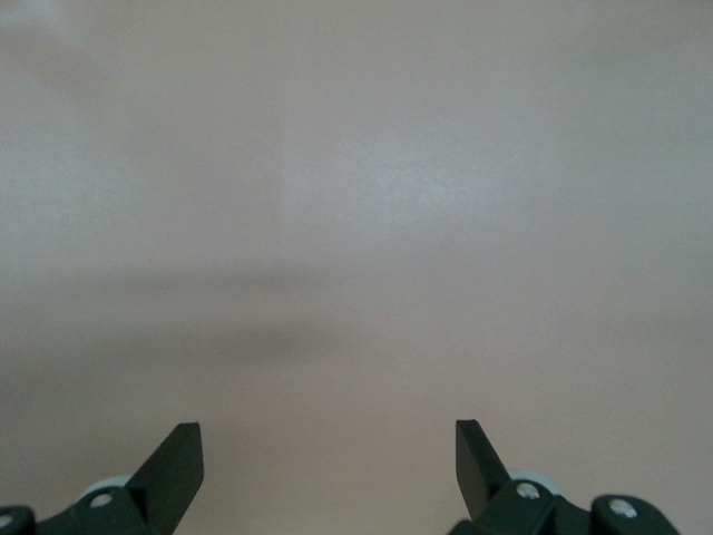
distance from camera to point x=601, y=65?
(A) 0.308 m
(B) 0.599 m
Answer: B
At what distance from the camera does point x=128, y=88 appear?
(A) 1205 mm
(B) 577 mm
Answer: B
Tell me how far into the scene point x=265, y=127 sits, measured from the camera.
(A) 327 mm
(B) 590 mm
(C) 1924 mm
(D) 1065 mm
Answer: B
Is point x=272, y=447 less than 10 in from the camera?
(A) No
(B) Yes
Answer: A
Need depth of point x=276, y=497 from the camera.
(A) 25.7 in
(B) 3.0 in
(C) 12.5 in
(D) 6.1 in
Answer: A
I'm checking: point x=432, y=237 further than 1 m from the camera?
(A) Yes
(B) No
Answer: B
